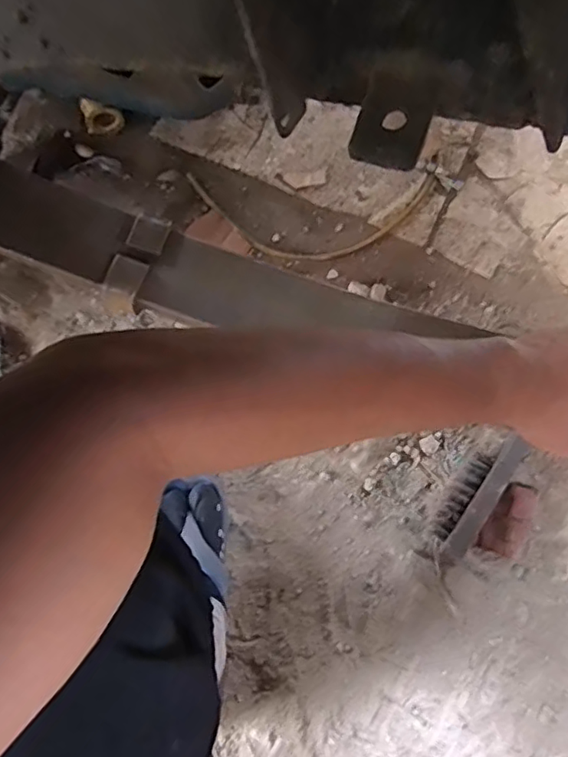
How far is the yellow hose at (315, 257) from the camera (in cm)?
74.5
